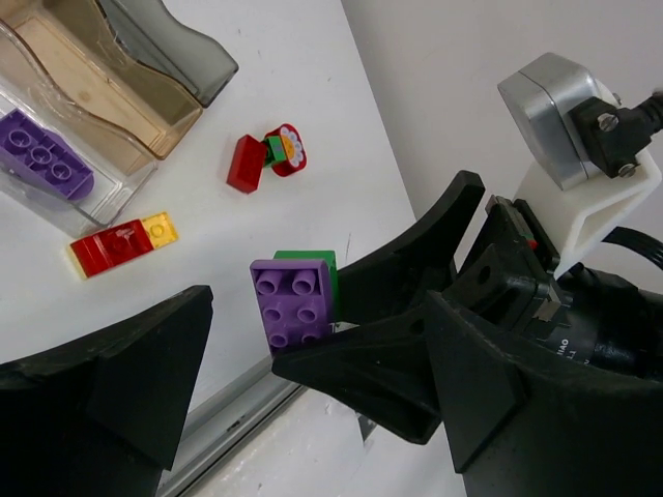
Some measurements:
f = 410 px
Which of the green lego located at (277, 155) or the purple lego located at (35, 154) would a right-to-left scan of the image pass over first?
The green lego

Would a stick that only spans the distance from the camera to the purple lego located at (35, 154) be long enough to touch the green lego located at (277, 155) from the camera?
No

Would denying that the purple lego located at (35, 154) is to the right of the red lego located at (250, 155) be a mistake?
No

